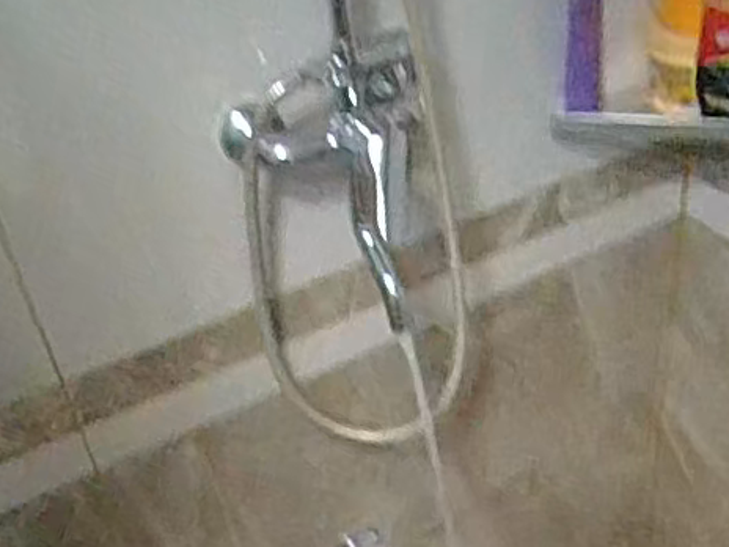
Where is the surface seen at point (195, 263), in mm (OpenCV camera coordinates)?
(-166, -10, 937)

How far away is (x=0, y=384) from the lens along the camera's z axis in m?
0.88

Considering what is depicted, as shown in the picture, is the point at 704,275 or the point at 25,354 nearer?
the point at 25,354

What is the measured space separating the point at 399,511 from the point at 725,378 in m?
0.48

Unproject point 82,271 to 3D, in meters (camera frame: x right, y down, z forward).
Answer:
(-0.262, -0.002, 0.883)

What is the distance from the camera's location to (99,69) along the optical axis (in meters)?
0.82

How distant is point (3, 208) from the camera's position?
0.81 metres

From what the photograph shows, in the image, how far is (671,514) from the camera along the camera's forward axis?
1.52 meters

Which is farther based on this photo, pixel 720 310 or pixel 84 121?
pixel 720 310

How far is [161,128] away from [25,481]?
1.246ft

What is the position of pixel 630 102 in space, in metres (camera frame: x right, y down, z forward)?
(0.295, -0.189, 1.052)

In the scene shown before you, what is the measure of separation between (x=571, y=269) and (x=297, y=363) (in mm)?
378

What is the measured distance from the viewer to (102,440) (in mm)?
988

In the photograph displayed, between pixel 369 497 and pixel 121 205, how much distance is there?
55.6cm

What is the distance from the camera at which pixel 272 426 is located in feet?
3.62

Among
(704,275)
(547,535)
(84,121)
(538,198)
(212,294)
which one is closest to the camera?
(84,121)

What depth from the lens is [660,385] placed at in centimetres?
143.6

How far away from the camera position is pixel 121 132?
2.798 feet

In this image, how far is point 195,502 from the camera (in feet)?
3.66

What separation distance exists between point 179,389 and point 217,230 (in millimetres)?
185

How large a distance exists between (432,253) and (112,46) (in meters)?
0.39

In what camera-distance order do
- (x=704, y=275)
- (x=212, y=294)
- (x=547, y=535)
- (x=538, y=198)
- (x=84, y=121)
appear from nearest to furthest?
(x=84, y=121) < (x=212, y=294) < (x=538, y=198) < (x=704, y=275) < (x=547, y=535)
